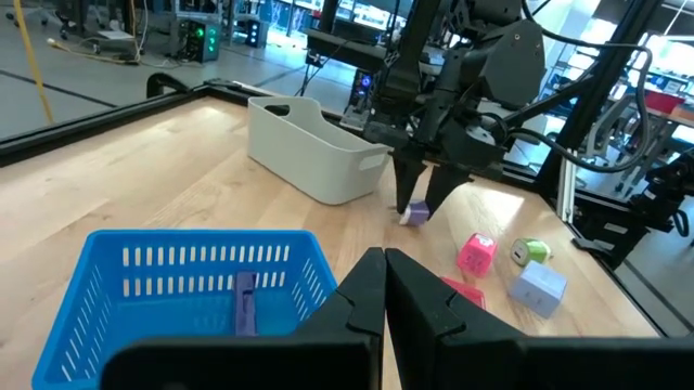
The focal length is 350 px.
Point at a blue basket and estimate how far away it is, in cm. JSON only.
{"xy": [150, 287], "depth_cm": 25.6}
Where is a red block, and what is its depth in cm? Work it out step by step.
Location: (475, 256)
Edges: (469, 272), (485, 236)
Size in pixels = sqrt((485 - 469)^2 + (272 - 236)^2) = 39 px
True size ≈ 4.5 cm
Distance = focal length * true size / size in pixels = 350 * 4.5 / 39 = 40.4 cm
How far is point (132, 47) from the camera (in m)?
3.709
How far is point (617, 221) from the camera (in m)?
0.737
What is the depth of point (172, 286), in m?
0.262
